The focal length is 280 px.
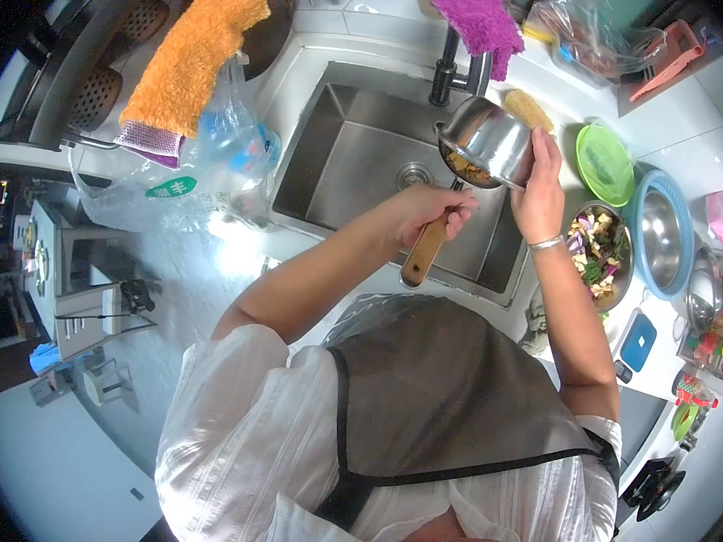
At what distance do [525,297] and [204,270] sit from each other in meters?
1.766

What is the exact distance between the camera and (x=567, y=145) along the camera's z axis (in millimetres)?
497

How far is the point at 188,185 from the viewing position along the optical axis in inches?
14.88

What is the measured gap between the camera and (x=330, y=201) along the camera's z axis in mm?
815

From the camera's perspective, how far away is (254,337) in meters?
0.238

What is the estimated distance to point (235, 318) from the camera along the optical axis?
312 mm

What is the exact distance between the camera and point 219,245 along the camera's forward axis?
158.7 cm

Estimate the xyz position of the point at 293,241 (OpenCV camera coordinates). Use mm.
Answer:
(-152, -67, 605)

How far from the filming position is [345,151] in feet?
2.621

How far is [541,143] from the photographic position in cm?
26.4

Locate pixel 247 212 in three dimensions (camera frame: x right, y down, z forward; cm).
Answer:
(-24.0, -12.4, 54.0)

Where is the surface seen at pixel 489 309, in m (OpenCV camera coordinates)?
(0.270, 0.081, 0.539)

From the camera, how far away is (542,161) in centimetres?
26.8

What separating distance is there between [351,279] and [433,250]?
10.1 cm

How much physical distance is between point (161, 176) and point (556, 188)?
576 mm

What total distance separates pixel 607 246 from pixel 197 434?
29.06 inches
